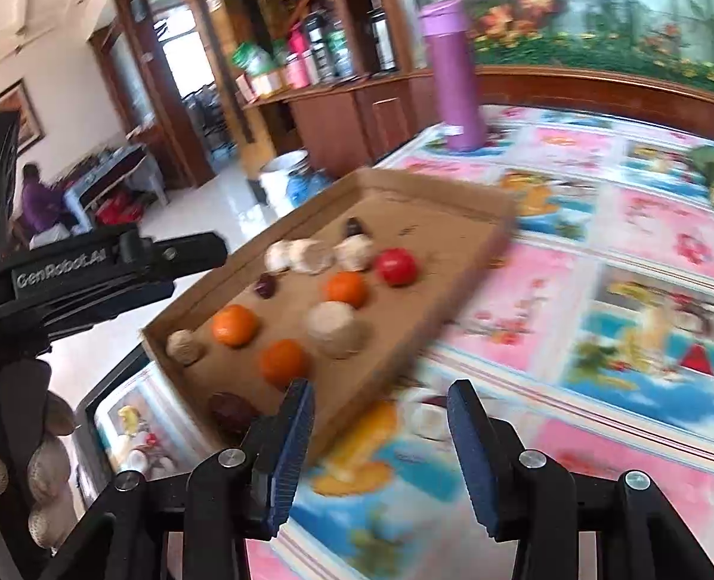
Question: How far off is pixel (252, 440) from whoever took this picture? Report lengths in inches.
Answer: 3.4 in

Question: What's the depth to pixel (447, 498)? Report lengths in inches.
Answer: 6.4 in

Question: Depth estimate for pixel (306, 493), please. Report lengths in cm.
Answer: 18.5 cm

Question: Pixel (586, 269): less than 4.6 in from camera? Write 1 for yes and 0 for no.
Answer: 0

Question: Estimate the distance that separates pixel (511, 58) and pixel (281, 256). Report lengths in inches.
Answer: 48.5 in

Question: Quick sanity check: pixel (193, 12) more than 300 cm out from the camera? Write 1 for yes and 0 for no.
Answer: 0

